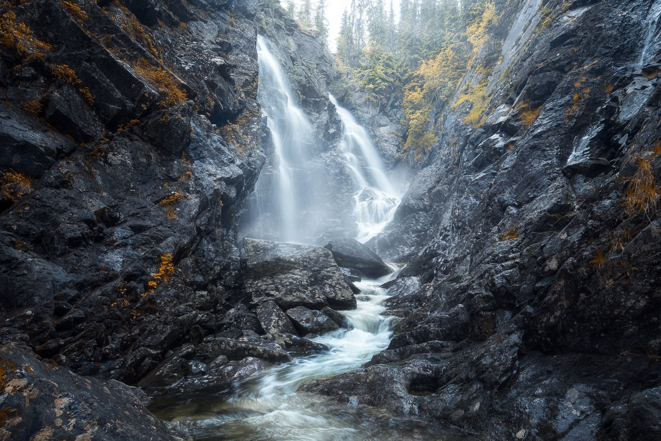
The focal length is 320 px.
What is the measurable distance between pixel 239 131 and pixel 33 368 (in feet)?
46.1

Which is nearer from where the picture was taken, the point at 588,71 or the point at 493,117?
the point at 588,71

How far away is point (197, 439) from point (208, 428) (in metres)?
0.45

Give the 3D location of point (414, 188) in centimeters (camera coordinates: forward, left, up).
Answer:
(2346, -631, 232)

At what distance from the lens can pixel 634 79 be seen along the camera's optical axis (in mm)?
8944

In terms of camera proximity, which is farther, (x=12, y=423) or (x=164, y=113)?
(x=164, y=113)

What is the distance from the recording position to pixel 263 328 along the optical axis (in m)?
9.98

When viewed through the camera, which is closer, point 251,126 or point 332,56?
point 251,126

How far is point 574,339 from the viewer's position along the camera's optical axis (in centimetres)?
431

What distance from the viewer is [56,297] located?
7281mm

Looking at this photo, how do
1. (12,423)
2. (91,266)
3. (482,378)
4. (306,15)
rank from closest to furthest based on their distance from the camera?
(12,423) < (482,378) < (91,266) < (306,15)

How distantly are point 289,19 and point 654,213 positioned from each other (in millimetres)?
38259

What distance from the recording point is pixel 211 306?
10746 mm

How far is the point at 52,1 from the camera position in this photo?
9872mm

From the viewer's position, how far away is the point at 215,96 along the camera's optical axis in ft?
47.9

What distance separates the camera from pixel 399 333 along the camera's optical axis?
940cm

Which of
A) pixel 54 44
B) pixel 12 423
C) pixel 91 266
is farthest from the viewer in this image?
pixel 54 44

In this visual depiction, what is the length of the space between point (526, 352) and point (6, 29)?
1400 cm

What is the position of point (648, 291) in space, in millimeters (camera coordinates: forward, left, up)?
(3762, -3993, -899)

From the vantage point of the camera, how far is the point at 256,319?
34.1 ft

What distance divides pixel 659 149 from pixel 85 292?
474 inches

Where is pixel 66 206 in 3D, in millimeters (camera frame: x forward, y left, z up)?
(8376, 6575, 321)

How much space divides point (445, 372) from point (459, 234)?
28.0ft
